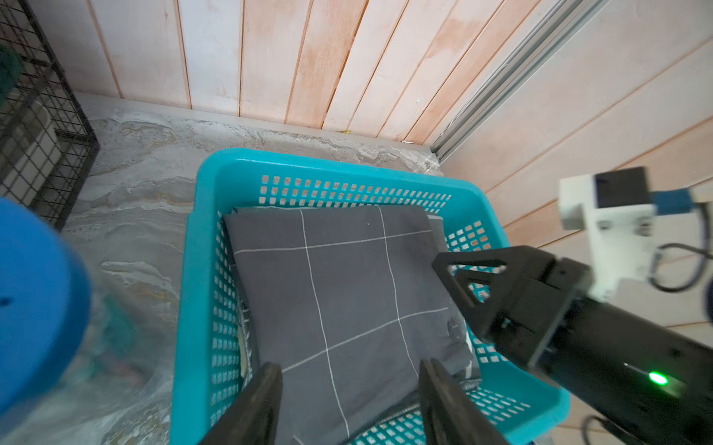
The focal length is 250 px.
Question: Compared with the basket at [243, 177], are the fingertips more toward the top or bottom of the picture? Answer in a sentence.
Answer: The fingertips are closer to the bottom edge than the basket at [243, 177].

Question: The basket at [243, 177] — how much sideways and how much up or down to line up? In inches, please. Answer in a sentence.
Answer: Shift 3.8 inches to the left and 0.9 inches up.

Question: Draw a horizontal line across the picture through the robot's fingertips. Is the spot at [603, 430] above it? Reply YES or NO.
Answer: NO.

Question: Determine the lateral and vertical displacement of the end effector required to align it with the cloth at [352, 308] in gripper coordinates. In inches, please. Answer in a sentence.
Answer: The in-plane displacement from the gripper axis to the cloth at [352, 308] amounts to 0.1 inches to the right and 3.0 inches down.

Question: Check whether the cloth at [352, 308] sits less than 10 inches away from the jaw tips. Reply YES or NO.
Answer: YES

